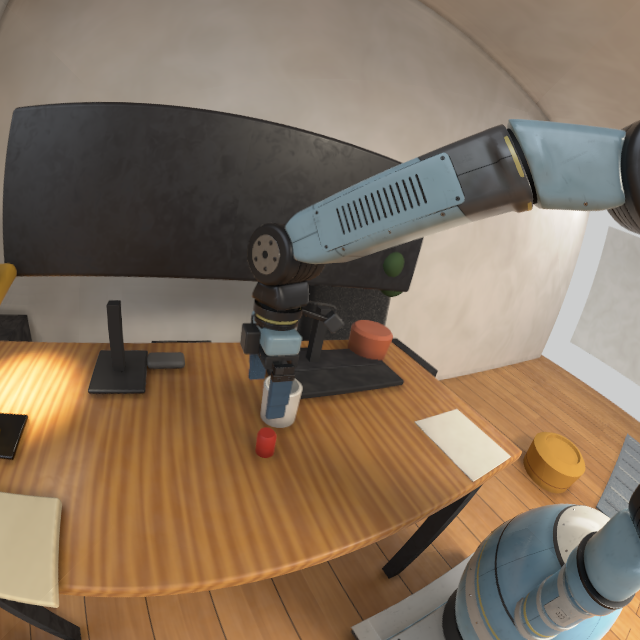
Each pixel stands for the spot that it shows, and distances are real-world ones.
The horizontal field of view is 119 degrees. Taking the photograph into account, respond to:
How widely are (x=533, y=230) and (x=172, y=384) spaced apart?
10.170 feet

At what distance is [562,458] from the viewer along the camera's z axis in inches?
56.21

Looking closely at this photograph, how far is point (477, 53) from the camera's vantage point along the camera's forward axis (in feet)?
4.393

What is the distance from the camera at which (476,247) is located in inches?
81.33

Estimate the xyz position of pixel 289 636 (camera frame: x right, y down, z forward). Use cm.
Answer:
(-10.3, 106.9, 63.8)

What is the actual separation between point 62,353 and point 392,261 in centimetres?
93.7

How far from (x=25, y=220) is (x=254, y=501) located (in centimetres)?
69.1

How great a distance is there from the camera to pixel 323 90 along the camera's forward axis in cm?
116.9

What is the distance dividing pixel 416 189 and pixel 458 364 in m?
2.707

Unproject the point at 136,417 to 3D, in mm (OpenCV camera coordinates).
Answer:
(-373, 198, 526)

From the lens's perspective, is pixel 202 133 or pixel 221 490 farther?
pixel 202 133

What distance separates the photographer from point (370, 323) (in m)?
1.005

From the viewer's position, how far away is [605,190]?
0.154 metres

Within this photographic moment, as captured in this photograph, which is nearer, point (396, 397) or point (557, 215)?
point (396, 397)

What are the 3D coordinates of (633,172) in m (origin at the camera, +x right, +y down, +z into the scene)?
(0.239, -0.112, 0.125)

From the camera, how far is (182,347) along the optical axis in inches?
31.95

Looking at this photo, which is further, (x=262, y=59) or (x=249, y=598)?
(x=262, y=59)

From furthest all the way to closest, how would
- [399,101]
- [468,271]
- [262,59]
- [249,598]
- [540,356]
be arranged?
[540,356] > [468,271] > [399,101] > [262,59] > [249,598]

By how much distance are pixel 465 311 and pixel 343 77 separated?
1.931 metres

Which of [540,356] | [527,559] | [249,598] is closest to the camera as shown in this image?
[527,559]

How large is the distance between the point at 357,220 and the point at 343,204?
24 millimetres

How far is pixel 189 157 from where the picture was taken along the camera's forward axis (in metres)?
0.502

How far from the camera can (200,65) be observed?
0.906 metres
